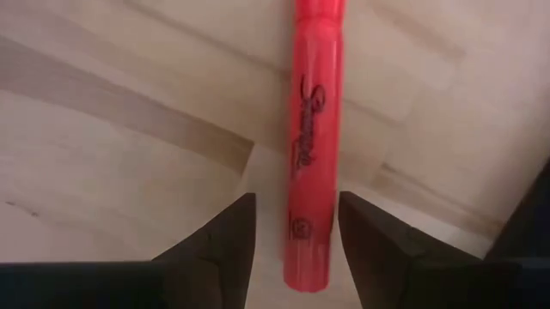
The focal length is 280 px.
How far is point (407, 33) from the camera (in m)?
0.105
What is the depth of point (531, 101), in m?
0.114
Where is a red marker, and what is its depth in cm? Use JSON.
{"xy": [318, 41], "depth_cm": 8.9}
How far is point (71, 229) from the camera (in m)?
0.112
